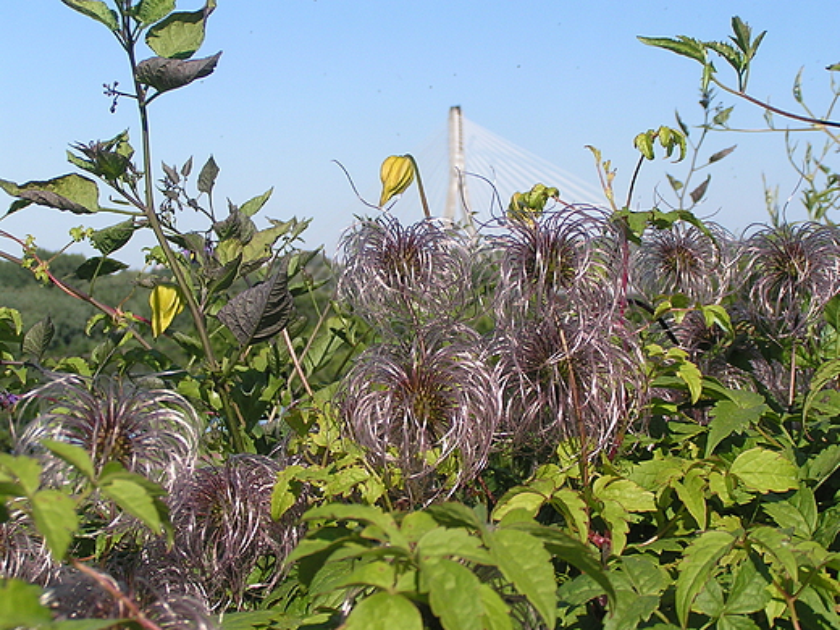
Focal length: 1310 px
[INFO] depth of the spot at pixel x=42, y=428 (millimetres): 727
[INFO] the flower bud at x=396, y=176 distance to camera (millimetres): 899
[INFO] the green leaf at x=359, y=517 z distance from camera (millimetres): 609
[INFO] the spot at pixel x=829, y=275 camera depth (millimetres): 922
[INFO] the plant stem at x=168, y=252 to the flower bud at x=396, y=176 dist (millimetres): 168
